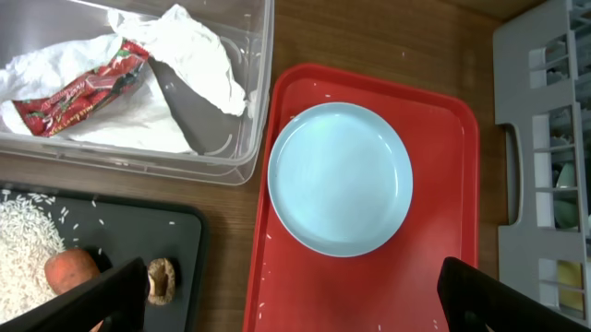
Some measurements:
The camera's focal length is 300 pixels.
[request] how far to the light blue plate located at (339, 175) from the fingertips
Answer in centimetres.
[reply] ~28.6 cm
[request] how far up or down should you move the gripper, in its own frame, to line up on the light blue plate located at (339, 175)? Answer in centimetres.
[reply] down 10.3 cm
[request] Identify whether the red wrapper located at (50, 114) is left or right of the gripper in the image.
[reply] left
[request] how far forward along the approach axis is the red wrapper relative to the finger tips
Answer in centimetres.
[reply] ~19.8 cm
